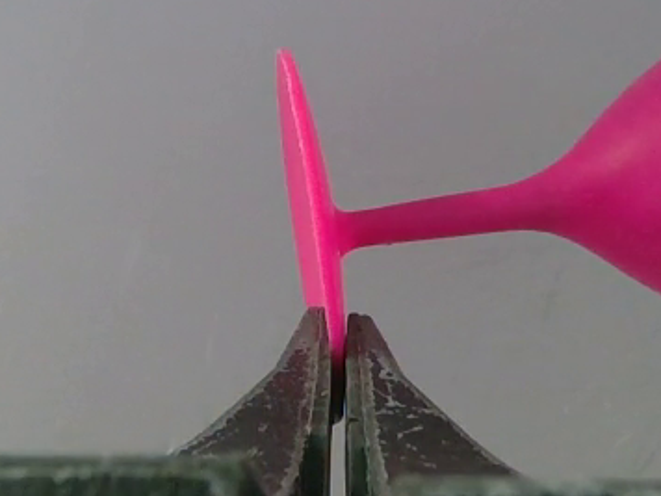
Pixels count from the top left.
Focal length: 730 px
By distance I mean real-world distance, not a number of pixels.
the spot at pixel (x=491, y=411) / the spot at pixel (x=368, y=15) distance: 19.4 cm
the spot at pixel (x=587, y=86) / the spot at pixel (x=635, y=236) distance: 23.2 cm
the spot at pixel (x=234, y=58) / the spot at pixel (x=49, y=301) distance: 11.4 cm
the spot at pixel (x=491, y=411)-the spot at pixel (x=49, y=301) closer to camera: The spot at pixel (x=49, y=301)
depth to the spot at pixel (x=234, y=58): 28.0 cm
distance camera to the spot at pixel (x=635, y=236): 14.3 cm
